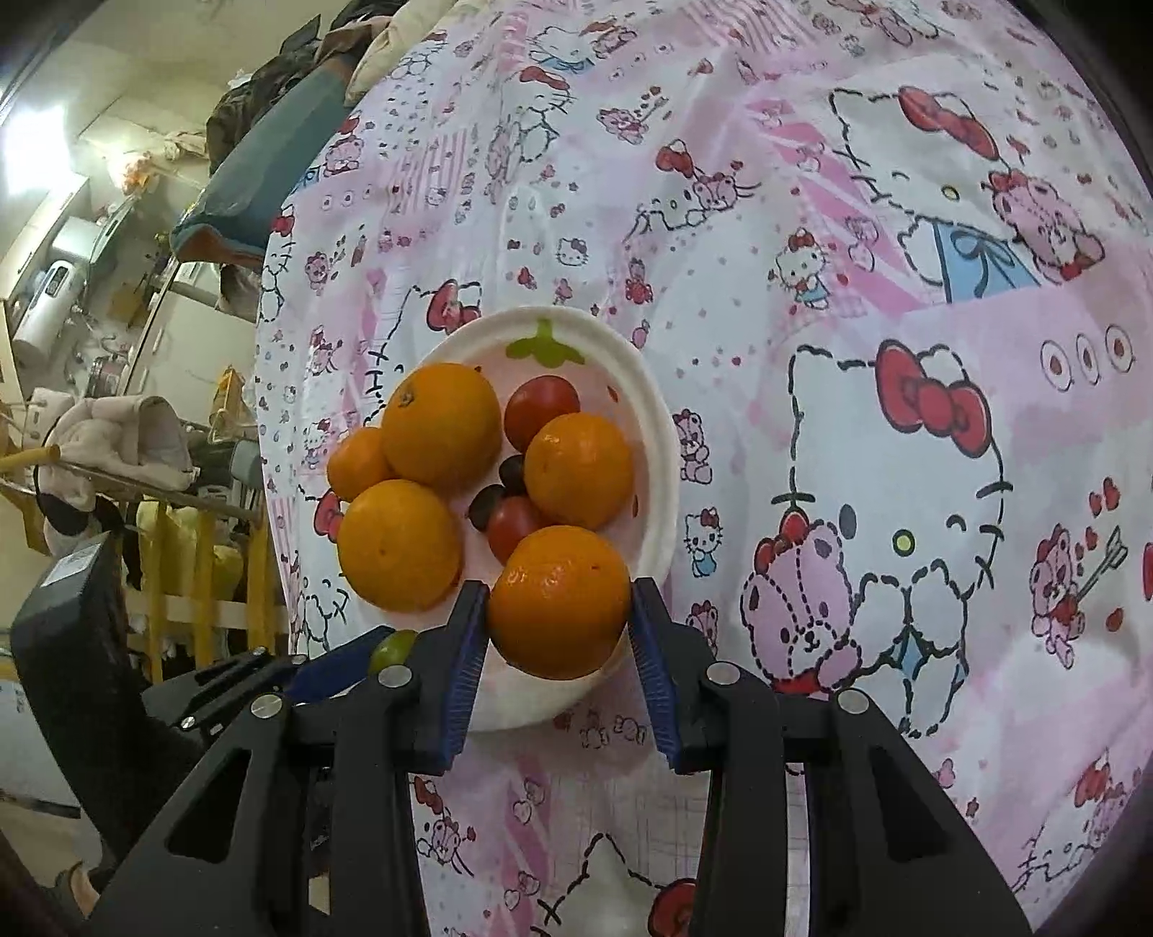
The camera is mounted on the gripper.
- Where is the tomato near x=542, y=398 vertically in the frame compared to the orange near x=558, y=603, up or down? Answer in JSON.
- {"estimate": "up"}
- The tomato near x=542, y=398 stays put; to reach it, must the orange near x=558, y=603 move farther from the camera or closer to it? Answer in JSON.
- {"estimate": "farther"}
- At a 1.8 cm opening, is the orange near x=558, y=603 too wide for the gripper fingers? Answer in JSON.
- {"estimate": true}
